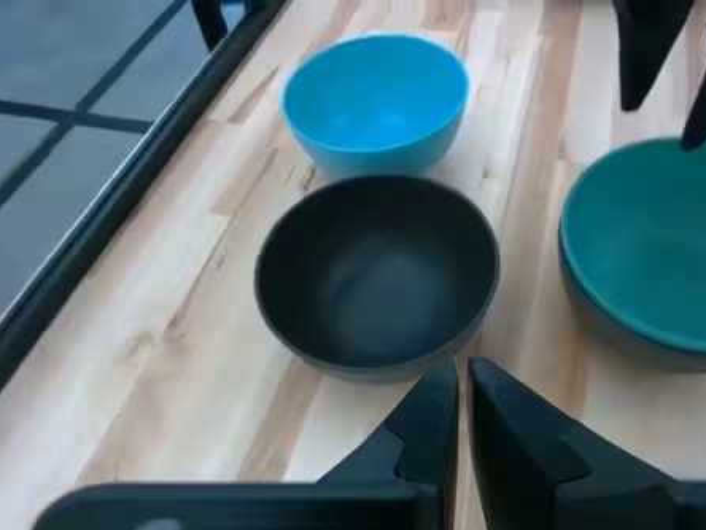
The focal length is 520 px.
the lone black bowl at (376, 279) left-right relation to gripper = left
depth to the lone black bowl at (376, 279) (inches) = 14.9
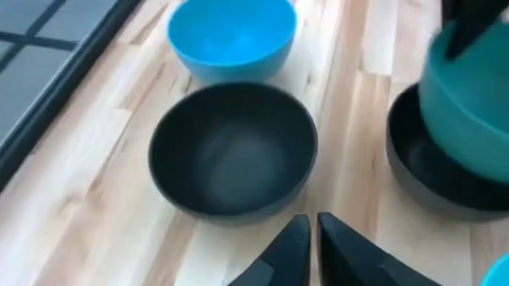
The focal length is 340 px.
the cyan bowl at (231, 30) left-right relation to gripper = left
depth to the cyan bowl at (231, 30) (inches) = 17.9
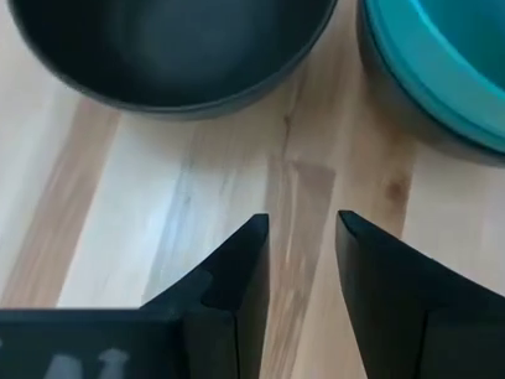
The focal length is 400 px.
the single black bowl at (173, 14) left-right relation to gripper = left
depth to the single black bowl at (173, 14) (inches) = 9.4
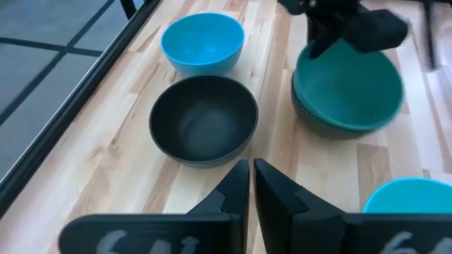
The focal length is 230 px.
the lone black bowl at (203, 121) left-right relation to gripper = left
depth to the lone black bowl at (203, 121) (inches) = 14.9
